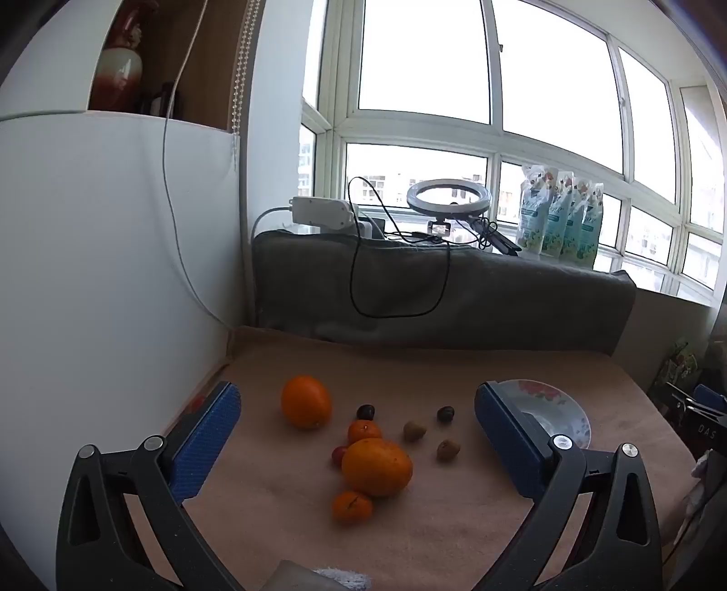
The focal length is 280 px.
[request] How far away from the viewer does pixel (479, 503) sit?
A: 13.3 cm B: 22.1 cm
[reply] B
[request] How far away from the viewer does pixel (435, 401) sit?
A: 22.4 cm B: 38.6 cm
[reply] B
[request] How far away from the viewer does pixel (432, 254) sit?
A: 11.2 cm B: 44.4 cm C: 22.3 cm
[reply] B
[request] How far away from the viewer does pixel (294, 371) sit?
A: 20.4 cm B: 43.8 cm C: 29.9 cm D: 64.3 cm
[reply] B
